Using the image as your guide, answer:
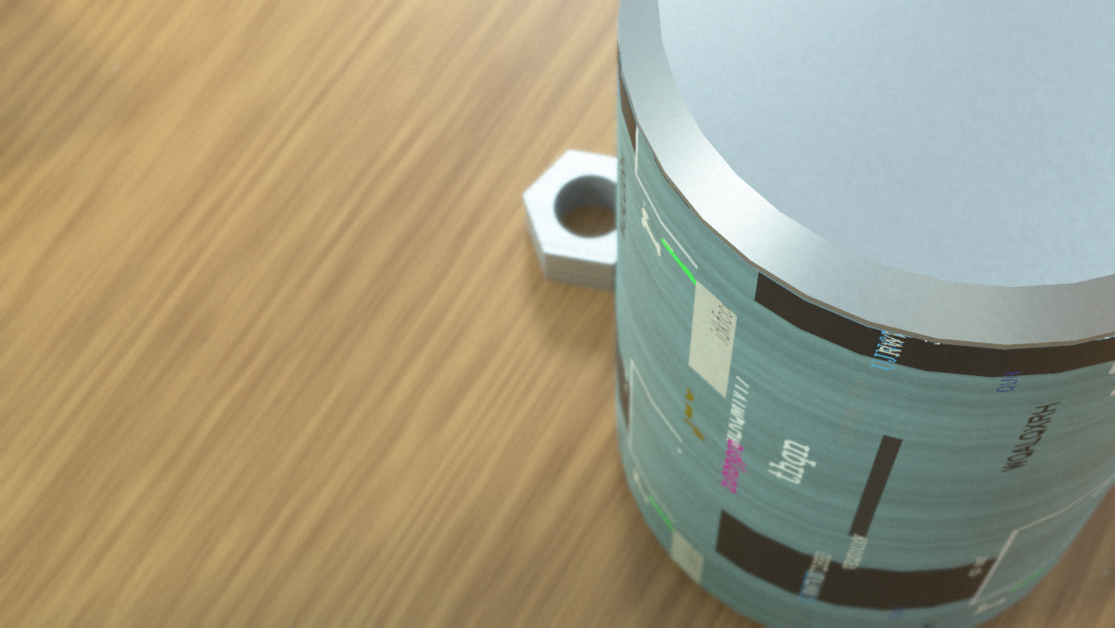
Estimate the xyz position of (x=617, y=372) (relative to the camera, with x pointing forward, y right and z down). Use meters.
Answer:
(0.252, 0.009, 0.008)

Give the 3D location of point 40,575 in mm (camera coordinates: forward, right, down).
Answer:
(267, -79, 40)

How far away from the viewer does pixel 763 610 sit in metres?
0.251

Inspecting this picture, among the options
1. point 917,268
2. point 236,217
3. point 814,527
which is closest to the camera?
point 917,268

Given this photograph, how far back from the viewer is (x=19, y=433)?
0.278 m

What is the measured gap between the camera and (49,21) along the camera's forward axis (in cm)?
31.5

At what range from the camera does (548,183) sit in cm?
28.5

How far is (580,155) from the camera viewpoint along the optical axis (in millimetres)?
287

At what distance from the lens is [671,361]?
0.675 ft

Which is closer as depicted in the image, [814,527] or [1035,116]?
[1035,116]

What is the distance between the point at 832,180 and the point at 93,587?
14.9 cm

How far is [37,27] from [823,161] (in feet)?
0.630

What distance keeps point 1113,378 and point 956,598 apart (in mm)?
69

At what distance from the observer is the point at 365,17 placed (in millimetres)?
313

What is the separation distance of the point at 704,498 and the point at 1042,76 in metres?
0.080

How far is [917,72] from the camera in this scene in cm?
17.3

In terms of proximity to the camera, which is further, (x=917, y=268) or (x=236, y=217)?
(x=236, y=217)

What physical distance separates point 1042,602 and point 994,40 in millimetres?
116

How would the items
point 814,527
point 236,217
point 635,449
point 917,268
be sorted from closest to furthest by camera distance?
point 917,268, point 814,527, point 635,449, point 236,217

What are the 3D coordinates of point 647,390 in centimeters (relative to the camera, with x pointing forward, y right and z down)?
(22.4, 1.1, 1.0)

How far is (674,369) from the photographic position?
0.677 ft

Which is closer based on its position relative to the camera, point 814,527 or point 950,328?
point 950,328
